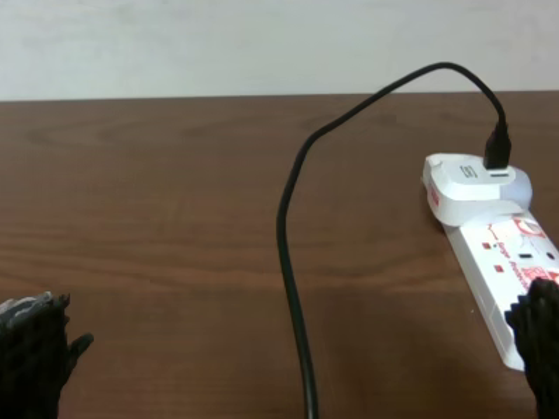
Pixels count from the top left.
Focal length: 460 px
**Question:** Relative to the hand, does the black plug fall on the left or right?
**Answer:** Right

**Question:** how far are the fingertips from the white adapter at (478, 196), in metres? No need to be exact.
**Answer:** 0.27 m

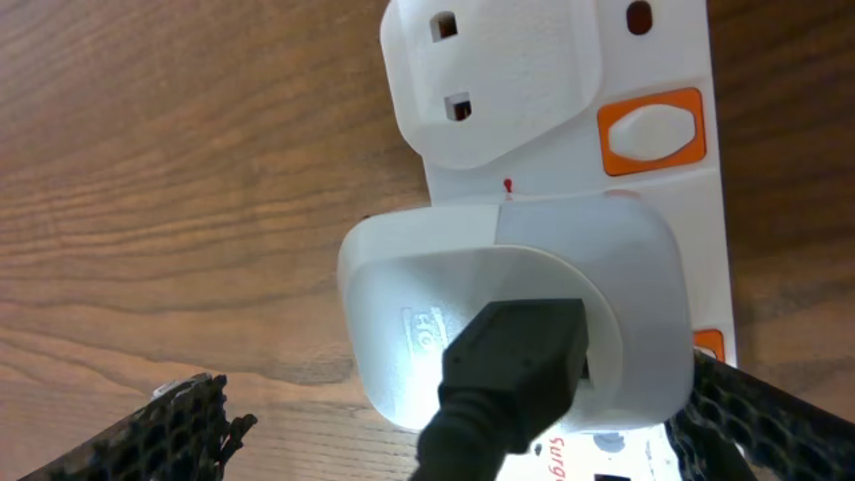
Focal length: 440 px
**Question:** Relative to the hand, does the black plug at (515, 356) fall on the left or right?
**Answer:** Right

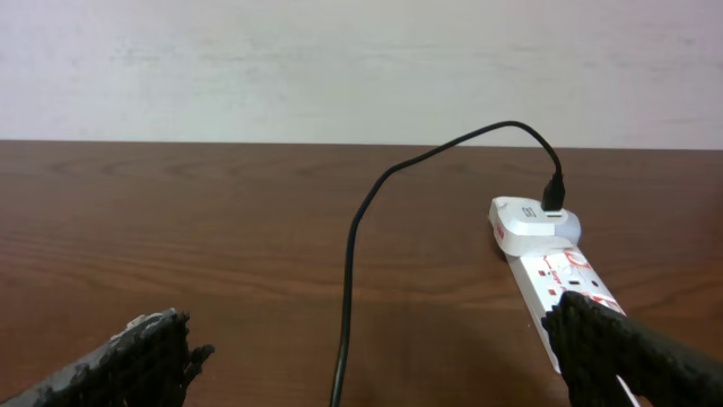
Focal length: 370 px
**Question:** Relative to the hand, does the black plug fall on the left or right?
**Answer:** Right

